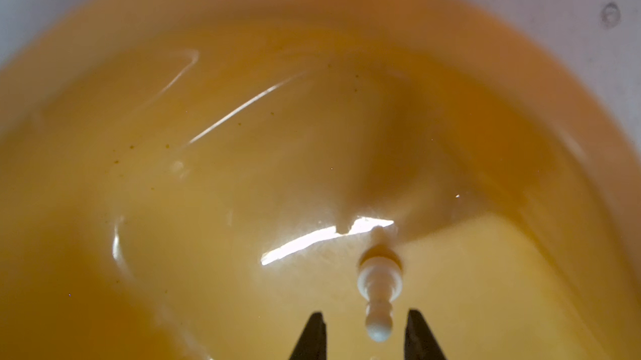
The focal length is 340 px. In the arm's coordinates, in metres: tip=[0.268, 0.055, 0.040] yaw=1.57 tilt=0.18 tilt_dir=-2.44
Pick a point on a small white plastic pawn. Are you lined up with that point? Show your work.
Small white plastic pawn: pixel (380, 273)
Where the gripper would land: (362, 293)
Offset right in the picture ~ 0.005 m
Offset up in the picture ~ 0.002 m
Picture right, in the arm's axes = (cos(yaw), sin(yaw)) = (cos(1.57), sin(1.57)) = (0.001, 1.000)
Picture up, in the arm's axes = (-sin(yaw), cos(yaw)) = (-1.000, 0.001)
Move = offset right * picture right + offset up * picture up = 0.005 * (0.001, 1.000) + 0.002 * (-1.000, 0.001) = (-0.002, 0.005) m
Goal = tip + move = (0.268, 0.055) + (-0.002, 0.005) = (0.266, 0.060) m
Length of the move = sqrt((-0.002)**2 + 0.005**2) = 0.005 m
Lined up (within 0.02 m)? 0.005 < 0.02, so yes
